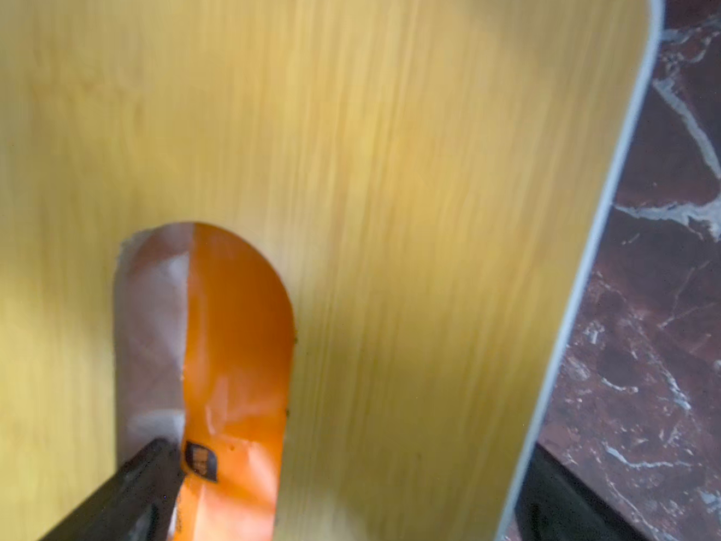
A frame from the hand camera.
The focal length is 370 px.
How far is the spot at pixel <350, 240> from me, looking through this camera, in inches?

2.6 in

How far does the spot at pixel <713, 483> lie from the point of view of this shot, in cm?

18.5 cm

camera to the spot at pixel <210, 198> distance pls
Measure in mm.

65 mm

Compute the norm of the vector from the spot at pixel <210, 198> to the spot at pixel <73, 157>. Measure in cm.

2.7 cm

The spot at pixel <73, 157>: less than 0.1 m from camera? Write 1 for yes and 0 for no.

1

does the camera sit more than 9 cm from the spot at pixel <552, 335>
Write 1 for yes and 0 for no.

0

